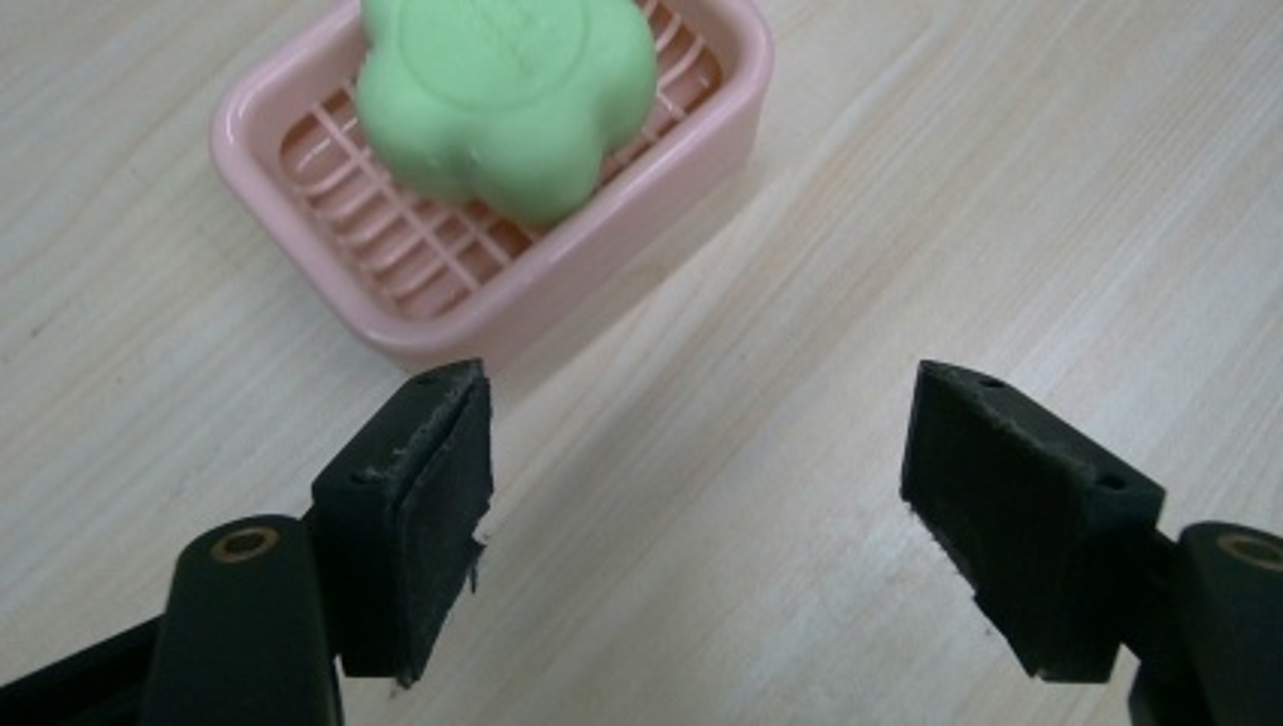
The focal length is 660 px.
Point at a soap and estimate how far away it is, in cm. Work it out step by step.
Pixel: (506, 95)
Edges: (358, 114), (649, 114)
Span in pixels = 649 - 358 = 291 px
Actual span ~ 6.1 cm
Distance from the camera = focal length * actual span / span in pixels = 660 * 6.1 / 291 = 13.8 cm
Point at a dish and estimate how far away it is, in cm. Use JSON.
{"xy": [455, 322], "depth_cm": 14.1}
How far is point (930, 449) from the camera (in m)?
0.094
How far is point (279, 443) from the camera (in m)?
0.167
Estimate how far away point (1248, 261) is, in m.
0.185
